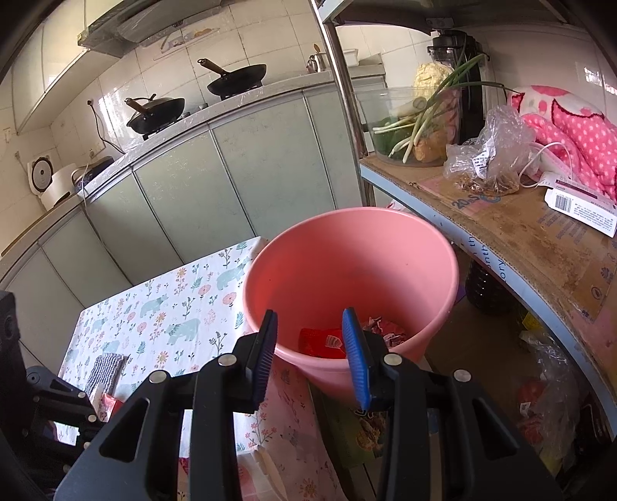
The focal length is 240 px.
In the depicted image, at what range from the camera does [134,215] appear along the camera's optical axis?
872mm

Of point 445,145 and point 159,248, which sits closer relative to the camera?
point 445,145

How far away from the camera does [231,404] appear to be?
0.200 feet

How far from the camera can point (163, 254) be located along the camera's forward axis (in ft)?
3.326

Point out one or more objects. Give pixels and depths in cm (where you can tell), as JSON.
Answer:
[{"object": "pink dotted cloth", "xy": [571, 127]}, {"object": "bucket", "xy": [386, 251], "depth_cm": 32.3}, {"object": "plastic bag", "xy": [490, 150], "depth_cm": 20.2}, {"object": "red wrapper", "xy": [322, 341], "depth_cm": 32.3}, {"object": "metal shelf", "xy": [501, 239], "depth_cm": 19.1}]

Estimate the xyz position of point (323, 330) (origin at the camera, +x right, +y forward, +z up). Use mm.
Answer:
(21, 345, -115)

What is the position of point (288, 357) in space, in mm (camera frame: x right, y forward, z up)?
(-17, 171, -80)

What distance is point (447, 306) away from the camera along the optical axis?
16.1 centimetres

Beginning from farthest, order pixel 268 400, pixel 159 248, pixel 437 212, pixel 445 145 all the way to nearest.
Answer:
pixel 159 248, pixel 445 145, pixel 437 212, pixel 268 400

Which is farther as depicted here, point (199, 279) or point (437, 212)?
point (199, 279)

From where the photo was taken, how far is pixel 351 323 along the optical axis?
10.7cm

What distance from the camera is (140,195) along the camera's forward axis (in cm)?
83.7

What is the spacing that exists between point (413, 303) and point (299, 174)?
2.636ft

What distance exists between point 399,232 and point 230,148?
812 millimetres

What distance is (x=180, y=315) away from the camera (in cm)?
30.5

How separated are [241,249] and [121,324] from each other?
0.277 meters

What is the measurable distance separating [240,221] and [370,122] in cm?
76.2

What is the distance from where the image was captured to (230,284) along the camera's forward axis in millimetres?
327
